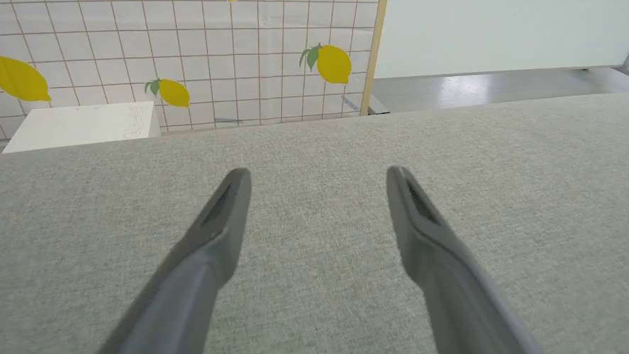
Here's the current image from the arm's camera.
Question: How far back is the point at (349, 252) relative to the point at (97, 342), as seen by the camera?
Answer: 1.5 inches

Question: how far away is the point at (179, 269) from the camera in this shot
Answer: 2.9 inches

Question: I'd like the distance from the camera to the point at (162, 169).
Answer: 7.5 inches

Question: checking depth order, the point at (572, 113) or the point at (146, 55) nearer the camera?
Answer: the point at (572, 113)

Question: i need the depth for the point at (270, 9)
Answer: 24.8 inches

